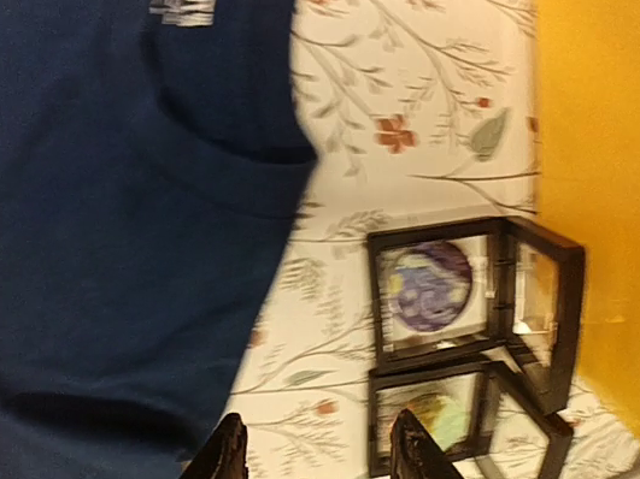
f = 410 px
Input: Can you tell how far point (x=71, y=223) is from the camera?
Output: 0.166 m
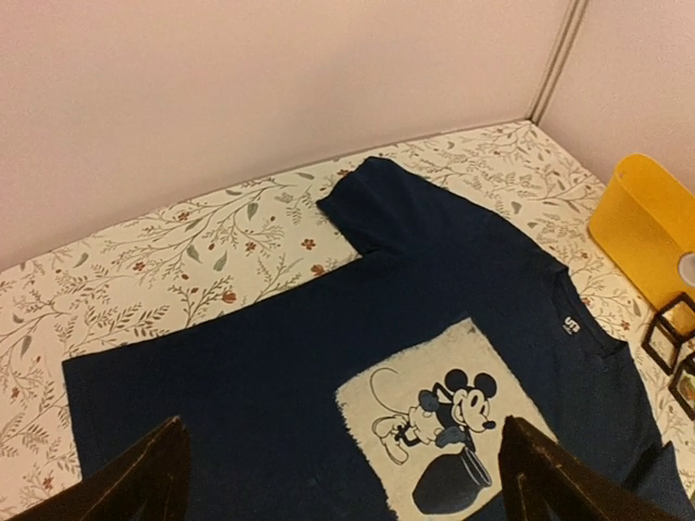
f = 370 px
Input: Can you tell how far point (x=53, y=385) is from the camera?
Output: 0.297 m
